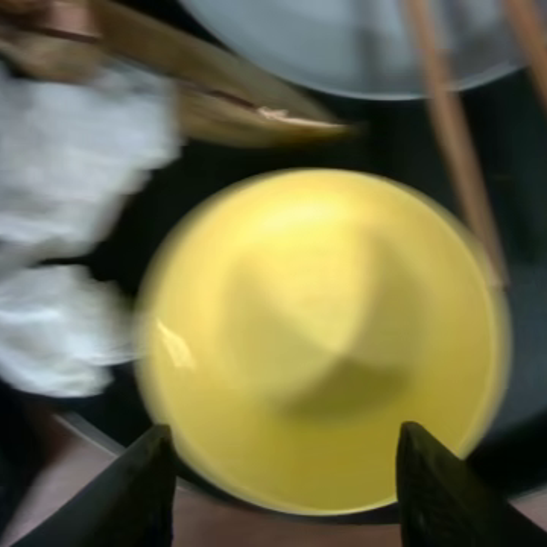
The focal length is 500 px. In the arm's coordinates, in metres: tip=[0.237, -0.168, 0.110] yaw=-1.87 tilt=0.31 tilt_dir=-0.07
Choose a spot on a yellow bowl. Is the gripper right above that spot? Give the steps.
Yellow bowl: at (327, 318)
Where the gripper would land: (306, 313)
Offset right in the image ≈ 0.009 m
Offset up in the image ≈ -0.001 m
Image right, in the arm's axes = (cos(yaw), sin(yaw)) = (cos(-1.87), sin(-1.87)) = (-0.295, -0.956)
Image up, in the arm's axes = (-sin(yaw), cos(yaw)) = (0.956, -0.295)
Move = offset right · image right + offset up · image up = 0.009 · (-0.295, -0.956) + (-0.001) · (0.956, -0.295) = (-0.004, -0.008) m
Target = tip + move = (0.237, -0.168) + (-0.004, -0.008) = (0.233, -0.176) m
Distance to move = √((-0.004)² + (-0.008)²) = 0.009 m
Lined up (within 0.02 m)? 0.009 < 0.02, so yes
